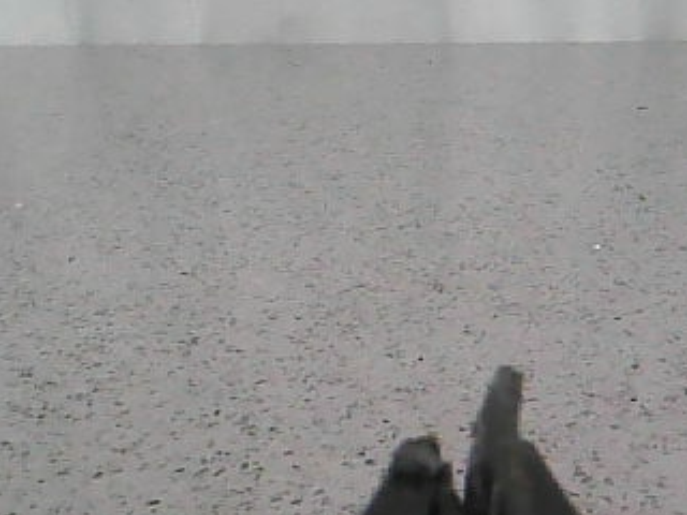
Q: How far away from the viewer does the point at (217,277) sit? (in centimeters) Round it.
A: About 40 cm from the camera.
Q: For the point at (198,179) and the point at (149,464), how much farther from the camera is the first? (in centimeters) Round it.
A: The point at (198,179) is 22 cm farther back.
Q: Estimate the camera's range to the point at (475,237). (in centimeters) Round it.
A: Maybe 42 cm.
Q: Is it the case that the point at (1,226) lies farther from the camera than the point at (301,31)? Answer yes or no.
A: no
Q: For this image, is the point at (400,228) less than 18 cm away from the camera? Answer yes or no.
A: no
